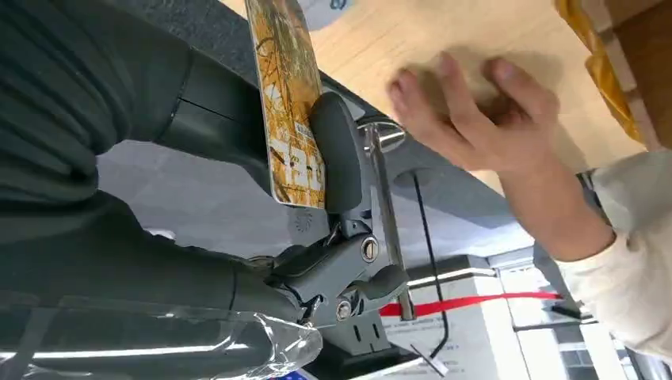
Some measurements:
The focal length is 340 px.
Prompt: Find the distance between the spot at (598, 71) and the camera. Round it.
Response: 12 centimetres

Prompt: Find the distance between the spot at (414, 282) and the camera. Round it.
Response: 494 centimetres

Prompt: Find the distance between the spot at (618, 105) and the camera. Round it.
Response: 12 centimetres

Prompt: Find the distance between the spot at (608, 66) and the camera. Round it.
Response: 12 centimetres

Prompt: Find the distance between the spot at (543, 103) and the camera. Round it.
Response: 27 centimetres

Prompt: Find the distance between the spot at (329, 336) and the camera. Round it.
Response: 106 centimetres

